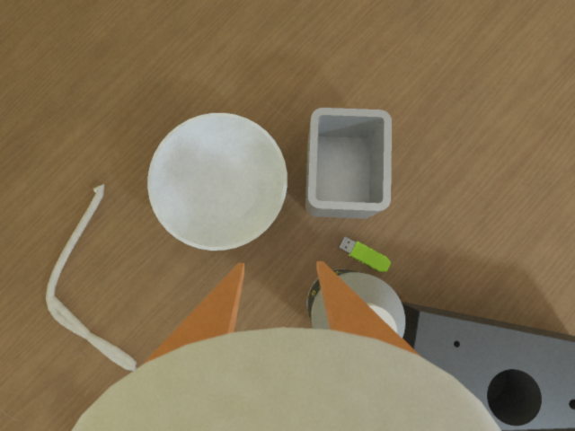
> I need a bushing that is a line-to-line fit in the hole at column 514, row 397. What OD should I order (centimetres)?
3.9 centimeters
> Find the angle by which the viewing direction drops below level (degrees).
84°
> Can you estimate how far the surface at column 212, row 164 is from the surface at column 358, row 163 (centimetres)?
13.9 centimeters
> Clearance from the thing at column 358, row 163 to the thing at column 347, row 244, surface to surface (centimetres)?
1.8 centimeters
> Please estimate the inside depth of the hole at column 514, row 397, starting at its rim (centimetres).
4.5 centimeters
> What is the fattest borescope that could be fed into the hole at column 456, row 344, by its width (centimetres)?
0.5 centimeters
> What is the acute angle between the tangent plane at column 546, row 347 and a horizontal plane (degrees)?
0°
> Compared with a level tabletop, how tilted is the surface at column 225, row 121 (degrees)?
68°
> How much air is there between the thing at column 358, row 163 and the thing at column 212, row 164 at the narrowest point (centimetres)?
1.7 centimeters
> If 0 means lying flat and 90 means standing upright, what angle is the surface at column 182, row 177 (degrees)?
41°
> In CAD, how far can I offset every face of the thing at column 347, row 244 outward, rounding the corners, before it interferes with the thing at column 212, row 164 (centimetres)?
6.9 centimeters
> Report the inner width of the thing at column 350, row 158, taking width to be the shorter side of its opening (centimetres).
5.3 centimeters
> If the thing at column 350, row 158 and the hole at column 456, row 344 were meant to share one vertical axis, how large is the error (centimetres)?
16.0 centimeters
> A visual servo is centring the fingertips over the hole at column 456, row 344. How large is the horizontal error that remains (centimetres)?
13.9 centimeters
